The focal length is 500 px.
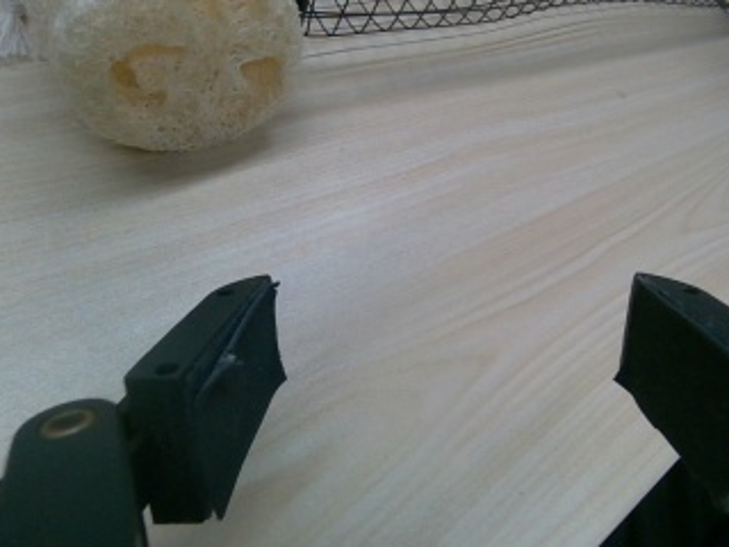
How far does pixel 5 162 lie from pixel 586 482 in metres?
0.207

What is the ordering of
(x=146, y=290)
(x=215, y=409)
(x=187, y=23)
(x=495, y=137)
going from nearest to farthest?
1. (x=215, y=409)
2. (x=187, y=23)
3. (x=146, y=290)
4. (x=495, y=137)

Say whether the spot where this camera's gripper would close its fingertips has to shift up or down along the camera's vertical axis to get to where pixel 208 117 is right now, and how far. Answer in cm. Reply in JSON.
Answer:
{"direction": "up", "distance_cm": 5.3}

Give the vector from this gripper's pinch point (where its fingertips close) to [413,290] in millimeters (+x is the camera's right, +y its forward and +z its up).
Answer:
(-1, 61, 2)

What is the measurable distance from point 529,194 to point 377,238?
0.077 metres

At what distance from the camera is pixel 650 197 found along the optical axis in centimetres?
23.6

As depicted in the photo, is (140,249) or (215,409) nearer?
(215,409)

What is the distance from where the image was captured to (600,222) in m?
0.217

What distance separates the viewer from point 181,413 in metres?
0.067

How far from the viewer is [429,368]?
16.4 cm

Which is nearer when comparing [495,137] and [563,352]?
[563,352]

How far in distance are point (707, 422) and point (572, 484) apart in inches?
4.27

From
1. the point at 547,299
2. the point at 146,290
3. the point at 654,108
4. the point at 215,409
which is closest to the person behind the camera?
the point at 215,409

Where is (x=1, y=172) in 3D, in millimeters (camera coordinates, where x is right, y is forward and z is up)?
(-100, 144, 28)

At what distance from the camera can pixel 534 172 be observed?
21.5 centimetres

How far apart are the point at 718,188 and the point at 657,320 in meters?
0.238

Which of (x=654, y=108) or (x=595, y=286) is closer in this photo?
(x=595, y=286)

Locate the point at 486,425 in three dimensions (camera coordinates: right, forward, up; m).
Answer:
(0.041, 0.163, -0.051)

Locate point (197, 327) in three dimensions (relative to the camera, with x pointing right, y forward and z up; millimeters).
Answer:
(-26, 81, -8)

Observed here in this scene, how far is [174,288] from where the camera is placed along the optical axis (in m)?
0.148

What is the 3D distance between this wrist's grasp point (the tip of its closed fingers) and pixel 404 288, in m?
0.060

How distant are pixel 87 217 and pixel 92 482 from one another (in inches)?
4.38

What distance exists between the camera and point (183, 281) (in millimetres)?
149

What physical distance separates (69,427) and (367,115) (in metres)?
0.159

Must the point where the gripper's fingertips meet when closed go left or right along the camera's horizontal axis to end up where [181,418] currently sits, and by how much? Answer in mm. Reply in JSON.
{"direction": "left", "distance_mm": 43}

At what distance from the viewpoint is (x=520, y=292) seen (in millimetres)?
188

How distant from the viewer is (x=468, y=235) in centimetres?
19.0
